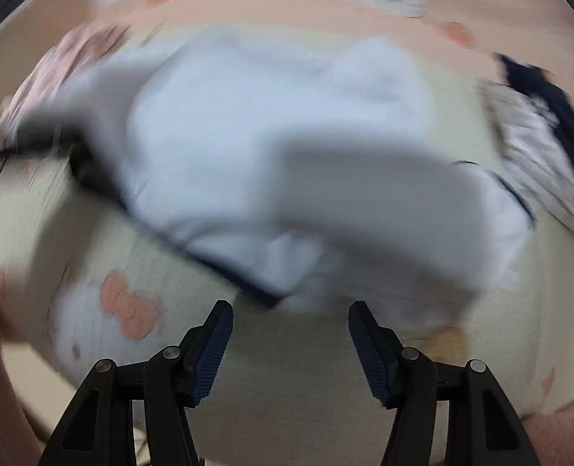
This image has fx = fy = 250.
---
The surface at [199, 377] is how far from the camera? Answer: 68 millimetres.
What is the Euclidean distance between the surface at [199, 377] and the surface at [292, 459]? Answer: 153 millimetres.
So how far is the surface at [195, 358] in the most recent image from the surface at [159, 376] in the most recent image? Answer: 16 millimetres.
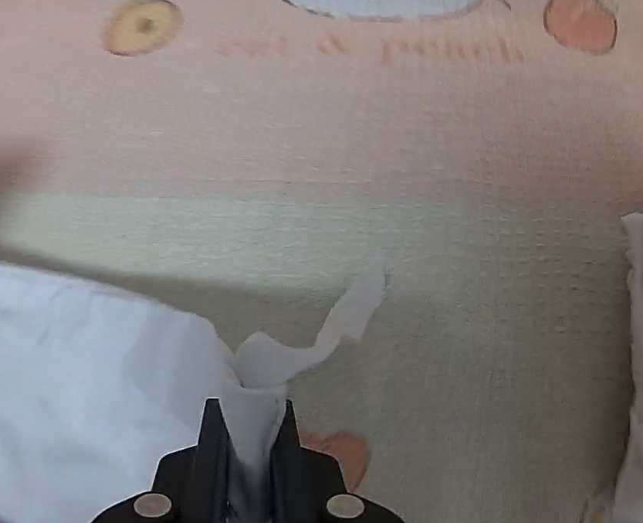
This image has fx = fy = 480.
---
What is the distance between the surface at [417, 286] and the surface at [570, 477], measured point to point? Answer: 117 millimetres.
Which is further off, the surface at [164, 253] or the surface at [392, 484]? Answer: The surface at [164, 253].
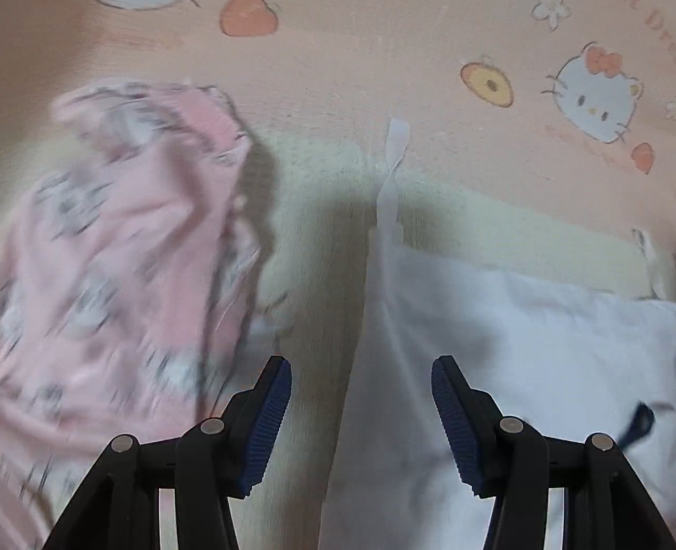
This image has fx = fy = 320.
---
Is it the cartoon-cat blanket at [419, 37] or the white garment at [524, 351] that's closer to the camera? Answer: The white garment.
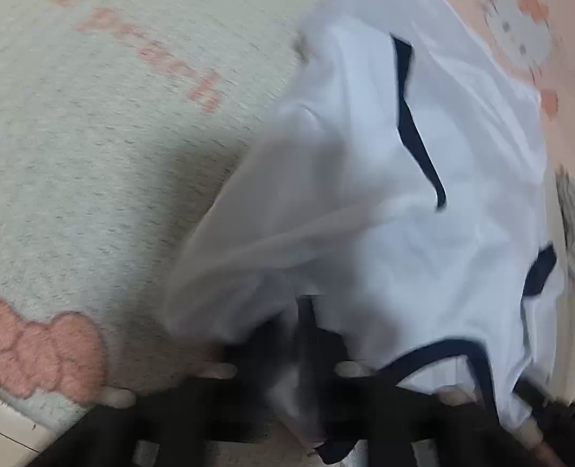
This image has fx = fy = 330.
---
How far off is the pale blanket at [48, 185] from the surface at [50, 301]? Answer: 51 millimetres.
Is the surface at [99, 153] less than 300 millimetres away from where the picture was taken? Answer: Yes.
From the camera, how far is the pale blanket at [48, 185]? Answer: 119 millimetres.
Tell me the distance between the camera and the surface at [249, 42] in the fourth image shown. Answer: 178 millimetres.
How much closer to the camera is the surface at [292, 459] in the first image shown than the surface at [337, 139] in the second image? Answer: 145 millimetres.
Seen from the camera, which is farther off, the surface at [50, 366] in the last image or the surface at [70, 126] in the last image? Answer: The surface at [70, 126] in the last image.
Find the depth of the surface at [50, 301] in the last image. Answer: 112 millimetres.
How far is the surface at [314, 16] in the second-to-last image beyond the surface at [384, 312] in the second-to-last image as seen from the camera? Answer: 82 millimetres.
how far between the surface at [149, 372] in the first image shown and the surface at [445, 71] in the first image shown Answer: 418 millimetres.
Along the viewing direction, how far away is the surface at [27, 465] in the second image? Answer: 172 millimetres.
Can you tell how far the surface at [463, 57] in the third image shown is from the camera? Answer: 283 millimetres.
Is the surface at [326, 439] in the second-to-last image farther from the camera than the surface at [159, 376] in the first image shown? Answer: Yes.
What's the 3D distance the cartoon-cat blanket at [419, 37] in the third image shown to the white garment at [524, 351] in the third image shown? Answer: 326 millimetres.
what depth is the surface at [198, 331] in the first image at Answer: 90 millimetres.
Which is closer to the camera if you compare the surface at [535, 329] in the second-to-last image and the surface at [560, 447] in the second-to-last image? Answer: The surface at [560, 447] in the second-to-last image.
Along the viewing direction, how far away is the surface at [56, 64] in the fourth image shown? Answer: 124 millimetres.
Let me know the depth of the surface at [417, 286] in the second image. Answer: 228 millimetres.
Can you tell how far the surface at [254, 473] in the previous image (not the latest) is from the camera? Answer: 72 millimetres.
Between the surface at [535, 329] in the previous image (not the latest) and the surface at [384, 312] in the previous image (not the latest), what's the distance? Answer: 113 millimetres.
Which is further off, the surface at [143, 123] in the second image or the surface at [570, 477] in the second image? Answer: The surface at [143, 123] in the second image.
